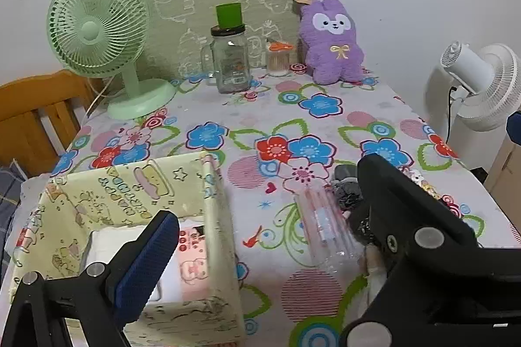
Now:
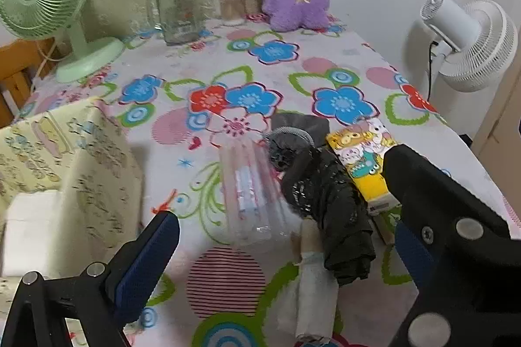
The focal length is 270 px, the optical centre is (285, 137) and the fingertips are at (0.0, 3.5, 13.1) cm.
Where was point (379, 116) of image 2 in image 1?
[414, 164]
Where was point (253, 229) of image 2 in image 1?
[333, 254]
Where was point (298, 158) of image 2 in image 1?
[363, 202]
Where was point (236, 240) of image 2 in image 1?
[320, 263]
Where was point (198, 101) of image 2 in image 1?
[265, 150]
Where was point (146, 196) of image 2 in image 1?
[235, 231]
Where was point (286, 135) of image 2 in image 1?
[352, 183]
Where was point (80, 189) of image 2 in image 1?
[219, 230]
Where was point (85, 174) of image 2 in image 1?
[218, 218]
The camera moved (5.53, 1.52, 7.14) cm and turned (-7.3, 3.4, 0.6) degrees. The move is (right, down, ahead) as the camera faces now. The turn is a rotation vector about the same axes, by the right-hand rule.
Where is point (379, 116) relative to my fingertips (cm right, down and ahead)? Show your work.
Match in image 1: (414, 164)
Lens distortion: too large to triangulate
Estimated depth: about 30.2 cm
Right of the camera: about 11.1 cm
Down from the camera: about -2.5 cm
From the fingertips = (right, down, depth) - fingertips = (11.1, -2.5, 30.2) - (0.0, 3.5, 13.1) = (11.1, -6.0, 17.1) cm
Between the fingers? no
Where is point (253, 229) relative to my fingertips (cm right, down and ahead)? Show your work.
Match in image 1: (333, 254)
Lens distortion: too large to triangulate
Estimated depth: about 18.0 cm
Right of the camera: about -2.3 cm
Down from the camera: about 6.4 cm
From the fingertips = (right, down, depth) - fingertips = (-2.3, 6.4, 18.0) - (0.0, 3.5, 13.1) = (-2.3, 2.9, 4.9) cm
Between the fingers? no
